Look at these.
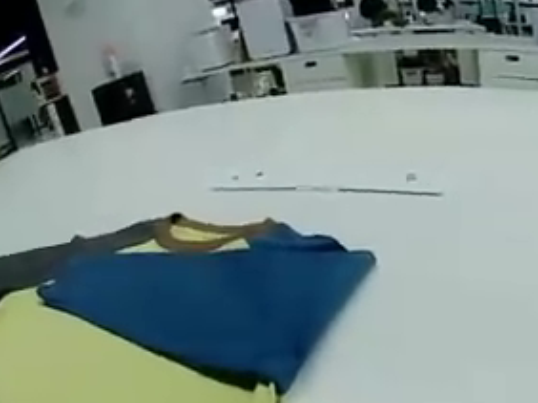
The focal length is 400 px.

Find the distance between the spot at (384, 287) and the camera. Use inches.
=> Roughly 11.4 inches.
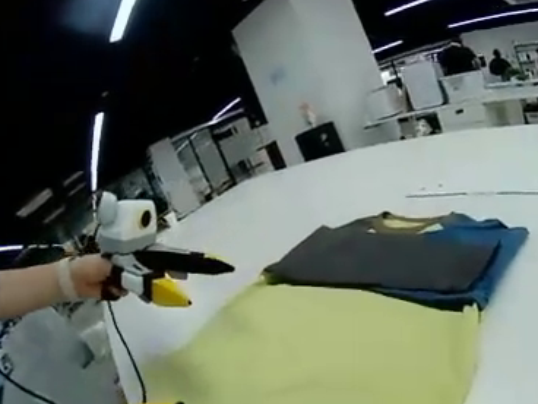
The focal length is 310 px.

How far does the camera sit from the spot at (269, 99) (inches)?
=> Roughly 135.4 inches from the viewpoint.
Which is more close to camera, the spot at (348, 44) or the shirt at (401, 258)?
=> Looks like the shirt at (401, 258).
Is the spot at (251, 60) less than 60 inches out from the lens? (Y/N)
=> N
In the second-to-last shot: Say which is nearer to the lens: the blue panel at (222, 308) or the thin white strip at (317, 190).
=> I'd say the blue panel.
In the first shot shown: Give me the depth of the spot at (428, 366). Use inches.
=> Close to 8.5 inches.
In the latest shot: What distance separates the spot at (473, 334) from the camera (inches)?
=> The camera is 7.1 inches from the spot at (473, 334).
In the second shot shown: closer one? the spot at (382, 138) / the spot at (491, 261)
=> I'd say the spot at (491, 261).
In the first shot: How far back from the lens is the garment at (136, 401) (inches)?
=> I'd say 8.6 inches.
